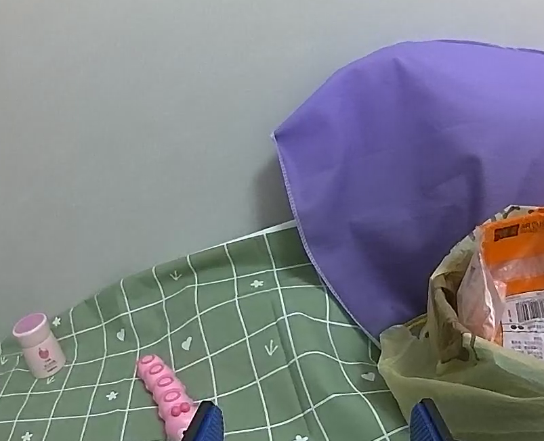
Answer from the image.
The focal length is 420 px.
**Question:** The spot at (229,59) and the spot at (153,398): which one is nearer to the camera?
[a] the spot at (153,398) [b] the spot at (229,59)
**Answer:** [a] the spot at (153,398)

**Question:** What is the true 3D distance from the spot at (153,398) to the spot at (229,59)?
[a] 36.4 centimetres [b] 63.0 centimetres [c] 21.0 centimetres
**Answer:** [a] 36.4 centimetres

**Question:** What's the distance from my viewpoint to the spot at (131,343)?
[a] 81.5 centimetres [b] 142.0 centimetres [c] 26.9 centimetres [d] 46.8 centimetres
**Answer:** [d] 46.8 centimetres

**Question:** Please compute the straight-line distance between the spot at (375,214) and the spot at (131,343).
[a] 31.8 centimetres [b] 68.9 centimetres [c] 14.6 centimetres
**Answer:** [a] 31.8 centimetres

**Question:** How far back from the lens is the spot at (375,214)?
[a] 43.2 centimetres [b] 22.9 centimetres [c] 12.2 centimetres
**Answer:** [a] 43.2 centimetres

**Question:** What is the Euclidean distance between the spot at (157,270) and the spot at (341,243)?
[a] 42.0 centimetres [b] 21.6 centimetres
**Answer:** [b] 21.6 centimetres

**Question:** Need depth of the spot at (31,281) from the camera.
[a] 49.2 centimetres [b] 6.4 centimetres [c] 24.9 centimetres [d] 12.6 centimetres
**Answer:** [a] 49.2 centimetres

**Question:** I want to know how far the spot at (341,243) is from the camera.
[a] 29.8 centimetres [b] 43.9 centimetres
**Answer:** [b] 43.9 centimetres

